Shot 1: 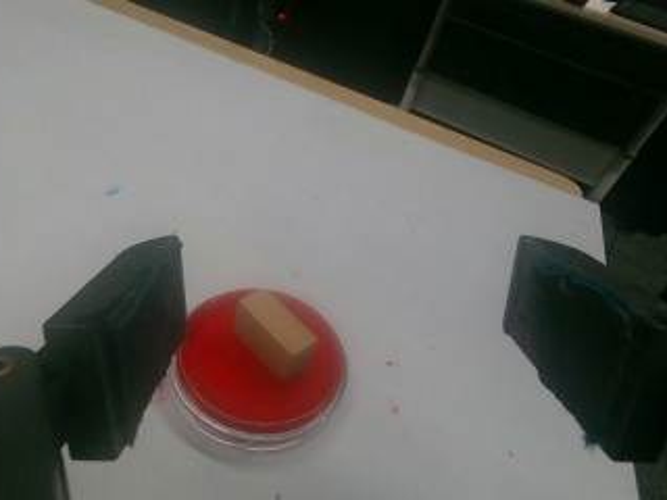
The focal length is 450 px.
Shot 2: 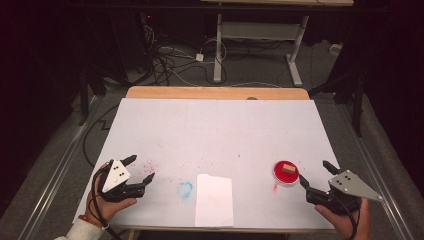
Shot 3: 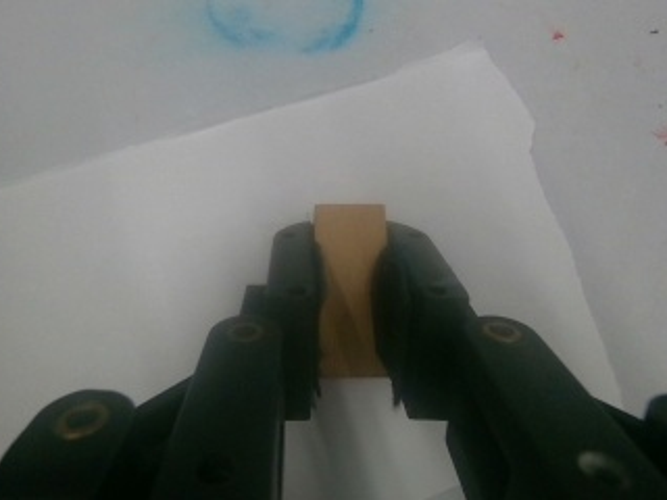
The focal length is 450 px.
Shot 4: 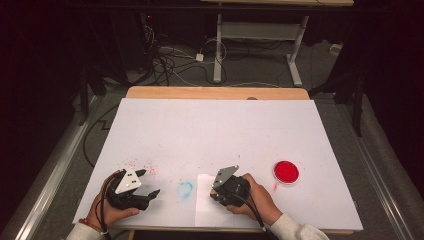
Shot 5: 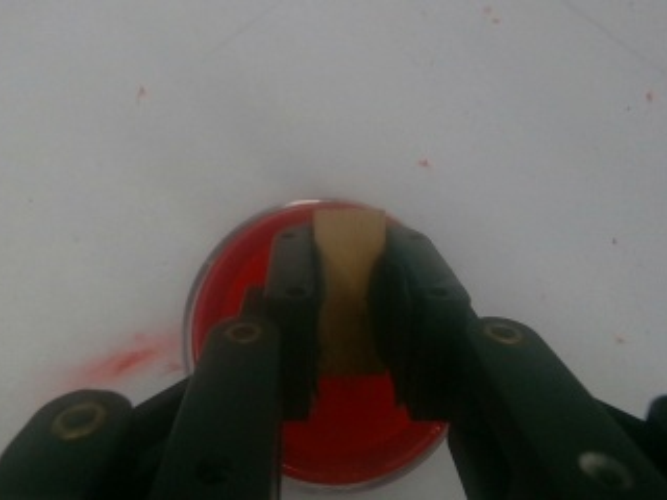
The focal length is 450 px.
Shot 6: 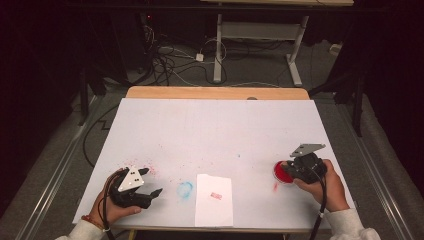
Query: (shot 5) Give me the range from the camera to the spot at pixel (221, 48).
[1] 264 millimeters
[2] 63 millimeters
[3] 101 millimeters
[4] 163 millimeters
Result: 4
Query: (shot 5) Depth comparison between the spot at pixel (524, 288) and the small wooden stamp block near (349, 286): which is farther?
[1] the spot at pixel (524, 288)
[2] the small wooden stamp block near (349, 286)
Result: 1
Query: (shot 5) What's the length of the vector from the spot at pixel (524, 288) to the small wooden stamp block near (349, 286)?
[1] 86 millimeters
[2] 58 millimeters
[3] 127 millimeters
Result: 1
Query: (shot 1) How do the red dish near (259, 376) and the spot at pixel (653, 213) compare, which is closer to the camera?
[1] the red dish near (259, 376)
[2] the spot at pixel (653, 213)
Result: 1
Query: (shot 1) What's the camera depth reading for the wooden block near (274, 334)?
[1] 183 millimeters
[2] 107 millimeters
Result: 1
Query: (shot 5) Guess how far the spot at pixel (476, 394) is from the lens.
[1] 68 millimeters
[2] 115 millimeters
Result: 1
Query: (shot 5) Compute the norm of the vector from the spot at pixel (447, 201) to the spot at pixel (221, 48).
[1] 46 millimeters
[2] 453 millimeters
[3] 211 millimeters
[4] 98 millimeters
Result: 4
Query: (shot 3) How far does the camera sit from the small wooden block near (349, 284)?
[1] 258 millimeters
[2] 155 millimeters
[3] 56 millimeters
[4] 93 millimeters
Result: 4
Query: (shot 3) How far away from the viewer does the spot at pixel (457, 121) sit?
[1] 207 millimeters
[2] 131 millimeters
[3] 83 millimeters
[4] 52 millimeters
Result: 2
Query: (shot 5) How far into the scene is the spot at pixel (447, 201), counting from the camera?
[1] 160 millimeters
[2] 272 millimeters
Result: 1
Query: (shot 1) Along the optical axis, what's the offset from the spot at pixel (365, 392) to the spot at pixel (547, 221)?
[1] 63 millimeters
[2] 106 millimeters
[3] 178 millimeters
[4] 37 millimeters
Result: 3
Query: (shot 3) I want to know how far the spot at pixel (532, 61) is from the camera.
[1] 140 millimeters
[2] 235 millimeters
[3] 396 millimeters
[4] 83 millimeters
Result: 1
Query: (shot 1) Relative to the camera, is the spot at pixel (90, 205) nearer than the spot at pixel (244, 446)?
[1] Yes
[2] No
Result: 2
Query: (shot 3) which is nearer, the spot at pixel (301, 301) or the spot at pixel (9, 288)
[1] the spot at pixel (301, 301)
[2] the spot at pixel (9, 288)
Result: 1
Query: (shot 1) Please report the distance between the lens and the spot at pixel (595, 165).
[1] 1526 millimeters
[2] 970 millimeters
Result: 1
